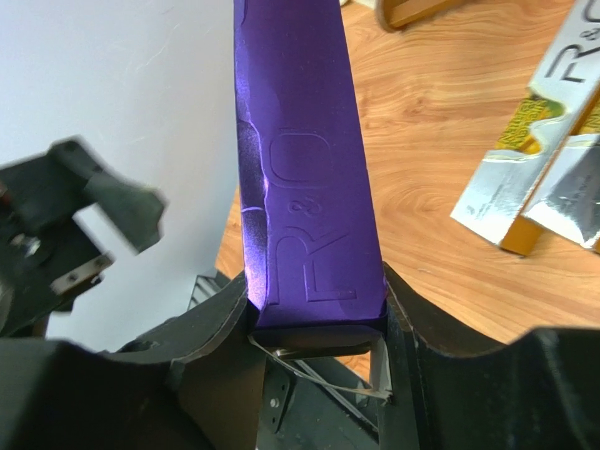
Q: distance camera point 481,263
[A] 19 centimeters
[B] 31 centimeters
A: [B] 31 centimeters
Q: Distance, point 575,135 to point 118,151?
[A] 68 centimeters
[B] 98 centimeters
A: [A] 68 centimeters
Q: Which is closer to where the photo was taken from, point 345,192 or point 575,135?
[A] point 345,192
[B] point 575,135
A: [A] point 345,192
Q: Is point 118,151 more than 100 centimeters from where the picture was taken?
[A] Yes
[B] No
A: [B] No
